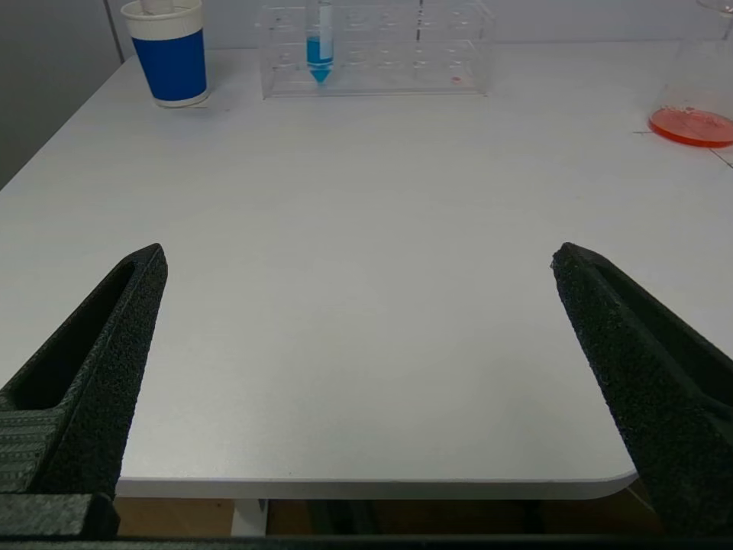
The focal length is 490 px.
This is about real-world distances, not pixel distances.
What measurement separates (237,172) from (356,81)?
21.4 centimetres

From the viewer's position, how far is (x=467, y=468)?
0.718 feet

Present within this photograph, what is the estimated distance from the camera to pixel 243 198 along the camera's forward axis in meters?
0.372

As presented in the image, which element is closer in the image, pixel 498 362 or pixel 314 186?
pixel 498 362

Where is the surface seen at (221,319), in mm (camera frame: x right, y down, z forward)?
(-84, 26, 279)

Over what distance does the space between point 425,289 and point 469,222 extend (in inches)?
3.11

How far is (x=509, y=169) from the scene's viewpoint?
41.1 centimetres

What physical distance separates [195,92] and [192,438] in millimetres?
402

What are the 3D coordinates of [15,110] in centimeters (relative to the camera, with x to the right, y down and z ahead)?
(-55.4, -26.0, 72.4)

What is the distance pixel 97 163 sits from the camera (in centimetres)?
41.3

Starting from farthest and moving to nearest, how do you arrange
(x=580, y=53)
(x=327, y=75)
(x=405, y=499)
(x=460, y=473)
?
1. (x=580, y=53)
2. (x=327, y=75)
3. (x=405, y=499)
4. (x=460, y=473)

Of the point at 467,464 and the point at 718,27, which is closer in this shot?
the point at 467,464

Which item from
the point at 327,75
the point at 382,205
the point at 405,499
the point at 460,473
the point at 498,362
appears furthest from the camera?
the point at 327,75

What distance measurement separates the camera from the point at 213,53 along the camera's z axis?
0.650 meters

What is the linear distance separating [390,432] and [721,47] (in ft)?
1.278

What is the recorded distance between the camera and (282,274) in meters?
0.309

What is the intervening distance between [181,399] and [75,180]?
260 millimetres

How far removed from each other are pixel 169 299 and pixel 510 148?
0.311m

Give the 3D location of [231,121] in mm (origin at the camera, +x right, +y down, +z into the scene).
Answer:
(-135, -153, 479)

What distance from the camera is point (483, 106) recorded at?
509mm

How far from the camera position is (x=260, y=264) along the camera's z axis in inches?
12.41

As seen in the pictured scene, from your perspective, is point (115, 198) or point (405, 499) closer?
point (405, 499)

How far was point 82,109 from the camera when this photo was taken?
506 millimetres
